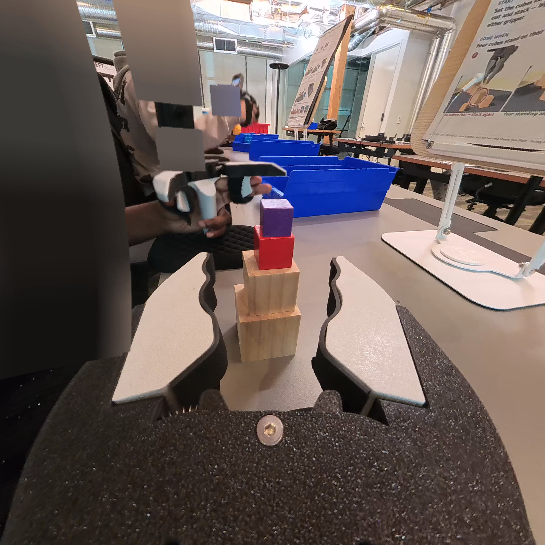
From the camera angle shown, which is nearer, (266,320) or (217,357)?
(217,357)

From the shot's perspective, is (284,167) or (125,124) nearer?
(284,167)

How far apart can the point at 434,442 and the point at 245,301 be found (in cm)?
15.7

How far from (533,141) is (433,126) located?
0.149 m

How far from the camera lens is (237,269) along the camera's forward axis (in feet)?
1.084

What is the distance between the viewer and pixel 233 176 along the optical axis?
311 mm

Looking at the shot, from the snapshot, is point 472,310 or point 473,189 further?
point 473,189

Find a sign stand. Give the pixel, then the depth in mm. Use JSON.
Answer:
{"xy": [471, 265], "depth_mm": 350}

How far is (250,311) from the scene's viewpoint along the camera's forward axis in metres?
0.178

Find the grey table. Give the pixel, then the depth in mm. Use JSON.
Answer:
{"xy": [383, 265], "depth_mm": 359}

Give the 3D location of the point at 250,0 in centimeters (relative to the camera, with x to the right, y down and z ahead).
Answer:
(-43.9, -542.6, 456.5)

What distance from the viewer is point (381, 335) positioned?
77 mm

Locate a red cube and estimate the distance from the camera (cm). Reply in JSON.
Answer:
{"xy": [274, 250], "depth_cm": 16.0}

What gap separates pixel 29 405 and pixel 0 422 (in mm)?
15

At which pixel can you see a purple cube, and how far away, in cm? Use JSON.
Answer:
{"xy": [276, 217], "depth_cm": 14.9}

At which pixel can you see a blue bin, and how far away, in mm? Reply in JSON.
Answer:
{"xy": [330, 188], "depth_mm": 505}

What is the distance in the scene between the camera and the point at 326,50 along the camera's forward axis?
1146 millimetres

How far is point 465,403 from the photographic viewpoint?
0.058m

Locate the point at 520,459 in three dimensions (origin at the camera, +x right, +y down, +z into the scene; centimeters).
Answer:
(16.4, 12.4, 15.1)

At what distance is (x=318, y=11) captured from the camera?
4460mm

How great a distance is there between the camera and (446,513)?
0.039m

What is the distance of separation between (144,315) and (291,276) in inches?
4.12
